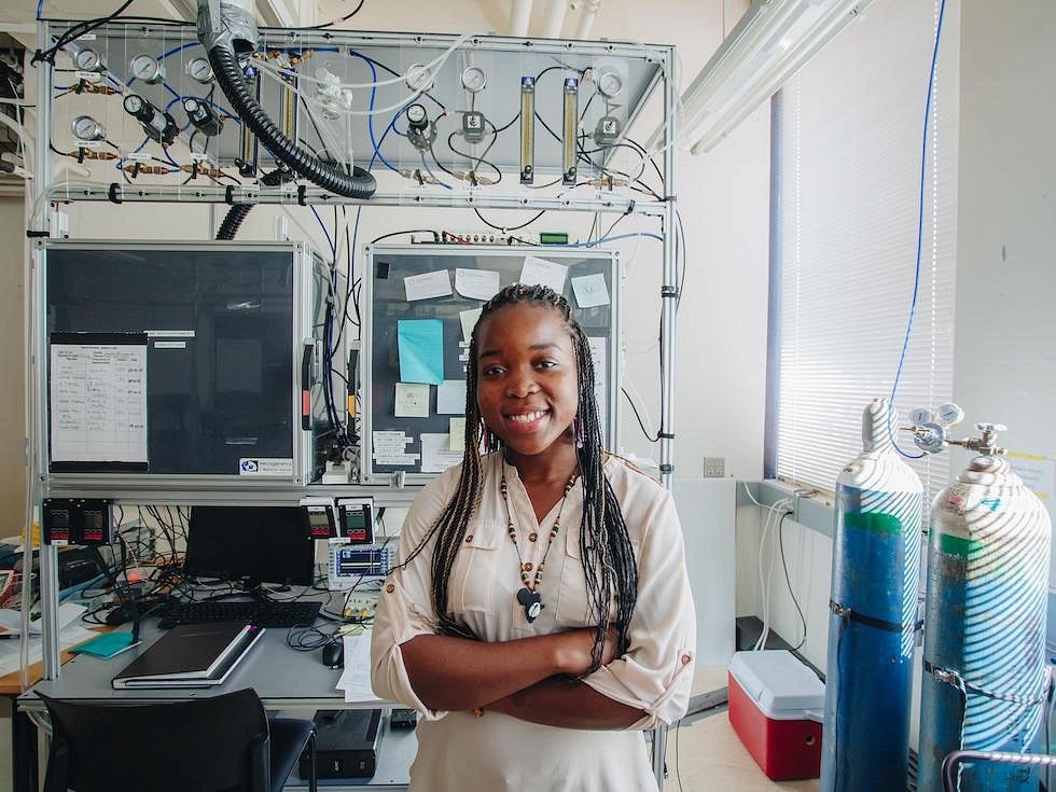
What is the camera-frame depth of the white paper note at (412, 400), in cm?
158.0
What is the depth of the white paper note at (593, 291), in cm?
160.3
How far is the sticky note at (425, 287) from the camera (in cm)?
157.7
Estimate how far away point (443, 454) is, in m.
1.59
